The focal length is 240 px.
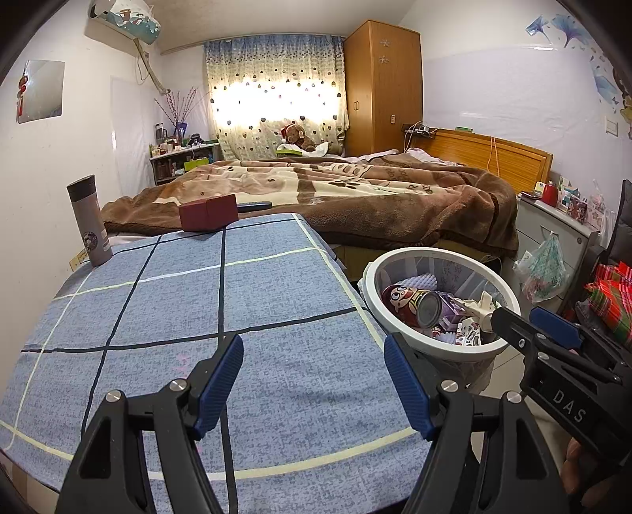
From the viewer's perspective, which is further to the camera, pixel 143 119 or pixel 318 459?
pixel 143 119

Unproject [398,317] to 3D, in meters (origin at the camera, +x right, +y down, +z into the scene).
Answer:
(0.117, 0.060, 0.314)

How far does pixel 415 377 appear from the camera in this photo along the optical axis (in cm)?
7.9

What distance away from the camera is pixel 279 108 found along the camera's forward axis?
2221 mm

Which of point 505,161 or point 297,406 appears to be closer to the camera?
point 297,406

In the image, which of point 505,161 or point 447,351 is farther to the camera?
point 505,161

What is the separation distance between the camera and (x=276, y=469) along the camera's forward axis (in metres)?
0.131

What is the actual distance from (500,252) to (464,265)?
73.5 cm

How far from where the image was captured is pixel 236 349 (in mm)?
105

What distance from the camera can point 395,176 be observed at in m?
1.106

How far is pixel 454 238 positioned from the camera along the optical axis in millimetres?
792

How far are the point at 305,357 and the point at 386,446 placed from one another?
0.372 ft

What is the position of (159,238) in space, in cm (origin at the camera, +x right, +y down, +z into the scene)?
(-35.1, -8.0, 47.9)

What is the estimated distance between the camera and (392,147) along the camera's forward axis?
6.309 ft

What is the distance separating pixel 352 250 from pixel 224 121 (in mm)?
2342

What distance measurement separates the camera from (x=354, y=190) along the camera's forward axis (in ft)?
3.071

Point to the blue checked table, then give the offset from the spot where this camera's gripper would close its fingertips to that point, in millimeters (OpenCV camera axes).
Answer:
(178, 301), offset (-183, 3, 167)

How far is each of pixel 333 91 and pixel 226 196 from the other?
8.231 ft
